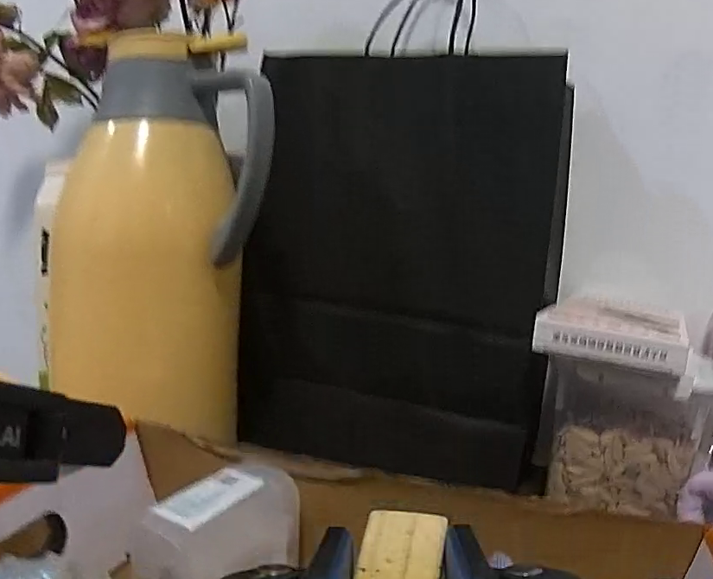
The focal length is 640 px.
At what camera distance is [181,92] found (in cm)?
39.7

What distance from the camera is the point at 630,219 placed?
499 mm

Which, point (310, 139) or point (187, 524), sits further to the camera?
point (310, 139)

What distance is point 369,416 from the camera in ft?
1.555

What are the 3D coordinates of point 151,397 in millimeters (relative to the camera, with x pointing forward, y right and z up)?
(392, -131, -65)

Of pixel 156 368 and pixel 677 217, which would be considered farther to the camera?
pixel 677 217

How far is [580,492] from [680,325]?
0.137m

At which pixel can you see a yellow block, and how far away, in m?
(401, 565), 0.120 m

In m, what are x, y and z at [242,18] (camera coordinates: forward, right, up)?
(0.623, -0.120, 0.285)

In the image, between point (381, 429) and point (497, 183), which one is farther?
point (381, 429)

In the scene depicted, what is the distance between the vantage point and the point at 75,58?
1.506 feet

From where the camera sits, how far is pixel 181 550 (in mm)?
243

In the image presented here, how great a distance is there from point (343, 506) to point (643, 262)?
33.2 centimetres

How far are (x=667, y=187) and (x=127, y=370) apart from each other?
433 millimetres

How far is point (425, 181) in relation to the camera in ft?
1.493

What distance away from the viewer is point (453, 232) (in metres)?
0.446

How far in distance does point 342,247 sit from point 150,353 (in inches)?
6.66

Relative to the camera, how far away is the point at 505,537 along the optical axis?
0.295 m
